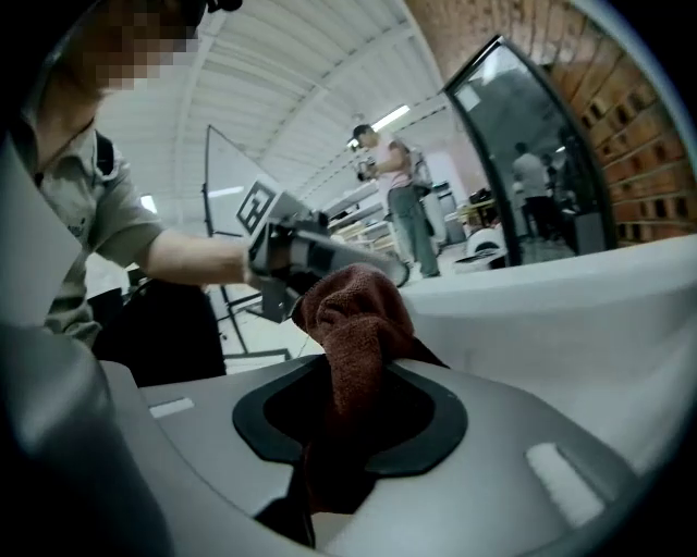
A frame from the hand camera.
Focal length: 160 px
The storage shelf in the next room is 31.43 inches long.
> Find the distance between the cloth located at <349, 310> and the camera. I need it in inches. Write numbers in words.
Four inches.
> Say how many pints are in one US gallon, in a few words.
8 pints
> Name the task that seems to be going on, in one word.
Wiping
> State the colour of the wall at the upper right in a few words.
Orange-brown
> Could you check which is nearer to the camera, the spot at pixel <276, 360> or the spot at pixel <402, 314>?
The spot at pixel <402, 314>.
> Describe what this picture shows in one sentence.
A fisheye view from a gripper holding a brown cloth beside a white surface, with a person reaching out at the left and another person standing in the background of a workshop-like room.
> How far away from the viewer does the spot at pixel <359, 298> sit in inches? Write numbers in words.
Four inches.
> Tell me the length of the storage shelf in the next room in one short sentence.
The storage shelf in the next room is 31.43 inches long.
> I need to know which is nearer the camera, the spot at pixel <269, 280> or the spot at pixel <368, 347>.
The spot at pixel <368, 347>.
